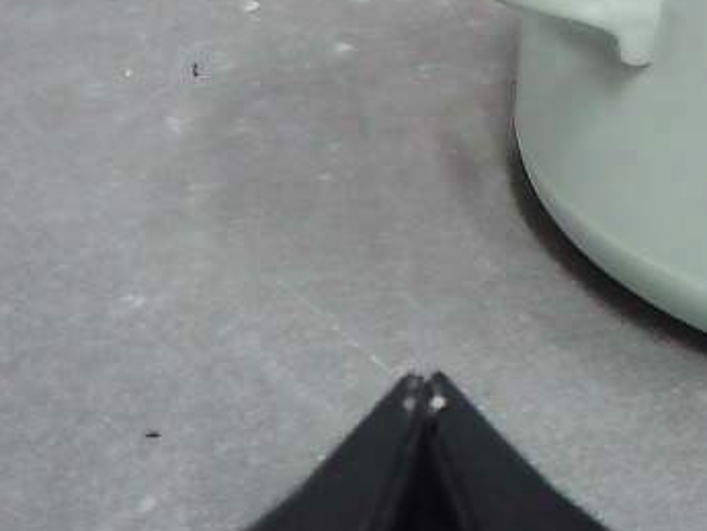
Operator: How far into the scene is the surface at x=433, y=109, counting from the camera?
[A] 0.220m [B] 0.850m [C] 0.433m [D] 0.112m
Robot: C
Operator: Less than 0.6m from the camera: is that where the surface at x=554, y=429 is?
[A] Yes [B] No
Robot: A
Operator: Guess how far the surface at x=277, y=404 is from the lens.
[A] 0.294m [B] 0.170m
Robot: A
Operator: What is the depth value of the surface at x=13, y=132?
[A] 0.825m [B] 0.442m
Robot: B
